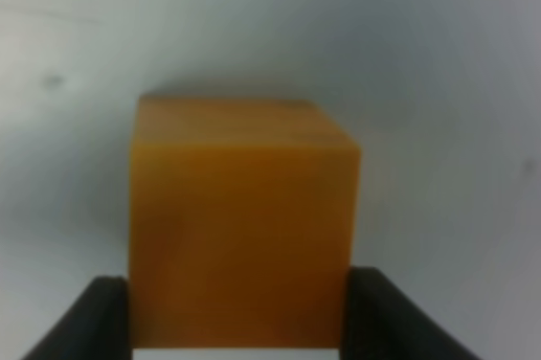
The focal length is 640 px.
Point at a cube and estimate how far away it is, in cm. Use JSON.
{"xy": [242, 232], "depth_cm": 11.2}
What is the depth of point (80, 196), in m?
0.147
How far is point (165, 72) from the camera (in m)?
0.142
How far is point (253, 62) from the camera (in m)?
0.143
